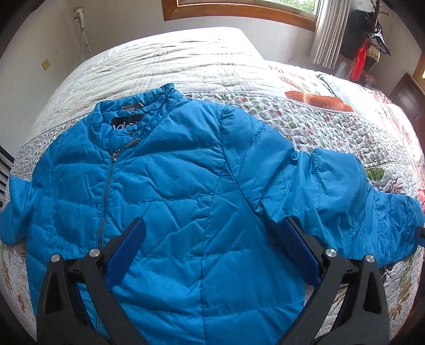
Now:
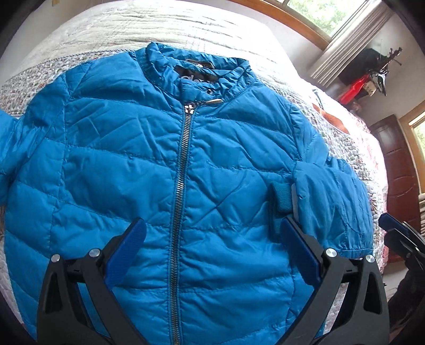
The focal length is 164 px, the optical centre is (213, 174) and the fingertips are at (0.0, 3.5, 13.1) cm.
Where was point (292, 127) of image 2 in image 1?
[220, 136]
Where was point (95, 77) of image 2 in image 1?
[64, 146]
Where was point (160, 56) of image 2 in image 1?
[98, 116]
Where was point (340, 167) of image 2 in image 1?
[312, 163]
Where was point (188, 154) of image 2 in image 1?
[108, 196]
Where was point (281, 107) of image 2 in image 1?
[206, 118]
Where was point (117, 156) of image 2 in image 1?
[72, 204]
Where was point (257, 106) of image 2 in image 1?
[171, 130]
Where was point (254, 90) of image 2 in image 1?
[172, 114]
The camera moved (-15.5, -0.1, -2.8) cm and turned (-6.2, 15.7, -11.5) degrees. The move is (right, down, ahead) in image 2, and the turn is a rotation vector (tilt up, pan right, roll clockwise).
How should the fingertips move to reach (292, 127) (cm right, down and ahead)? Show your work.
In image 1: (220, 136)
Lens distortion: too large to triangulate
Estimated depth ≈ 22.3 cm
Right of the camera ≈ 12.1 cm
Down from the camera ≈ -7.2 cm
Offset = (right, down, depth) - fingertips = (12.1, -7.2, 22.3) - (0.0, 3.5, 13.1) = (12.1, -10.7, 9.2) cm
Would closing now pinch that exact spot? no
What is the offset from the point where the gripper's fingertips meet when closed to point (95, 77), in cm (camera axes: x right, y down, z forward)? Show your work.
In image 1: (64, 146)
Lens distortion: too large to triangulate
Estimated depth ≈ 14.3 cm
Right of the camera ≈ -15.4 cm
Down from the camera ≈ -12.8 cm
Offset = (right, down, depth) - fingertips = (-15.4, -12.8, 14.3) - (0.0, 3.5, 13.1) = (-15.4, -16.3, 1.2) cm
Would closing now pinch that exact spot? no
